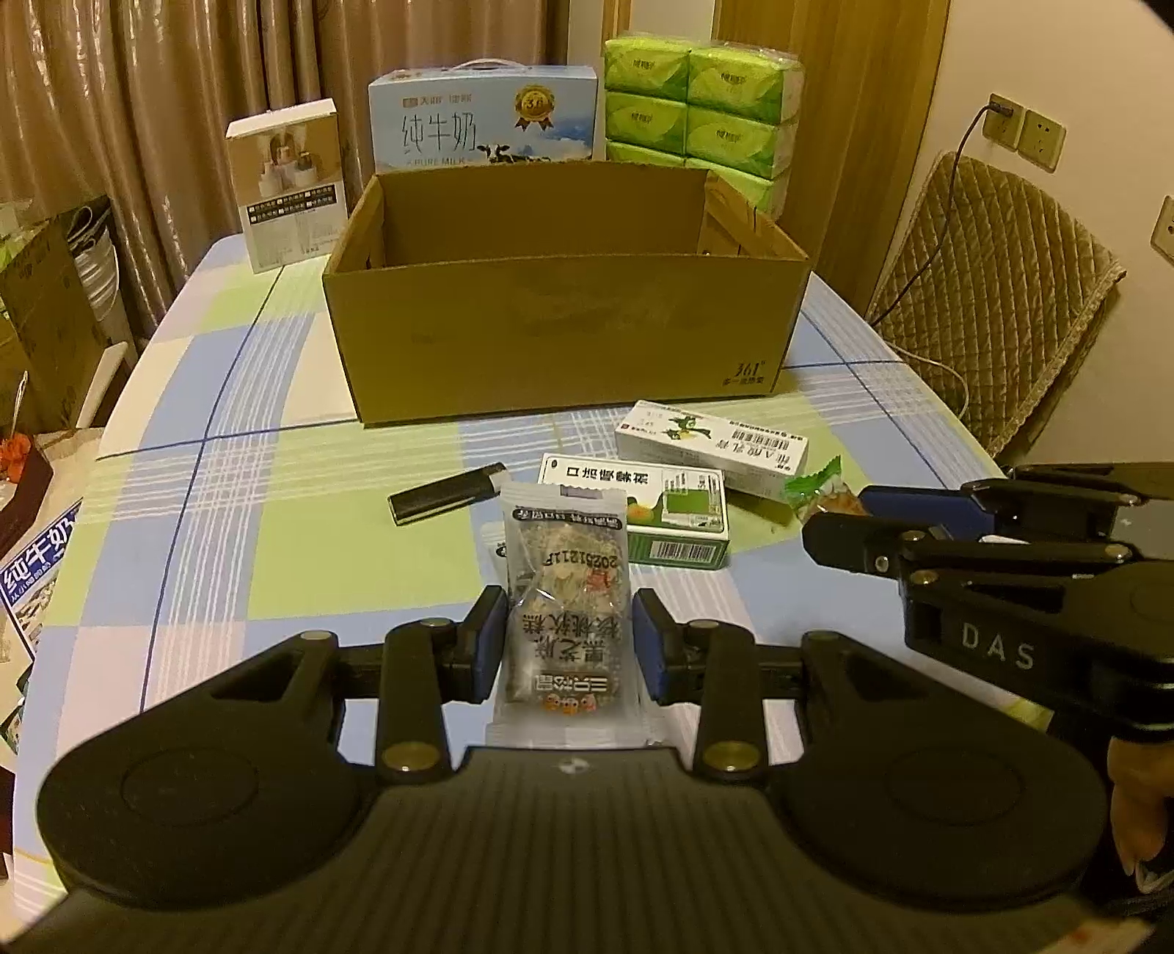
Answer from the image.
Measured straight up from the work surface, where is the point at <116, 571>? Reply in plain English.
The point at <116, 571> is 0 millimeters above the work surface.

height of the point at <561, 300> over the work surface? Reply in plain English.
Measured up from the work surface, the point at <561, 300> is at 95 millimeters.

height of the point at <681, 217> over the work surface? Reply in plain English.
Relative to the work surface, the height of the point at <681, 217> is 73 millimeters.

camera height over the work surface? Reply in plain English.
The camera is 272 millimeters above the work surface.

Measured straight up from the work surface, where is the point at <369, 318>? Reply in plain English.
The point at <369, 318> is 92 millimeters above the work surface.

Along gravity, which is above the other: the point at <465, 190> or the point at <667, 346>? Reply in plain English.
The one that's higher is the point at <465, 190>.

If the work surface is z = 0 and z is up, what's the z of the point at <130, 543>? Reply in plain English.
The point at <130, 543> is 0 millimeters above the work surface.

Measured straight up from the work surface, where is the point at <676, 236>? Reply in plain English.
Measured up from the work surface, the point at <676, 236> is at 51 millimeters.

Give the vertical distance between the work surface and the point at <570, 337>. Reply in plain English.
The point at <570, 337> is 66 millimeters above the work surface.

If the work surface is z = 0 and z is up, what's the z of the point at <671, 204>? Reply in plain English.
Measured up from the work surface, the point at <671, 204> is at 87 millimeters.

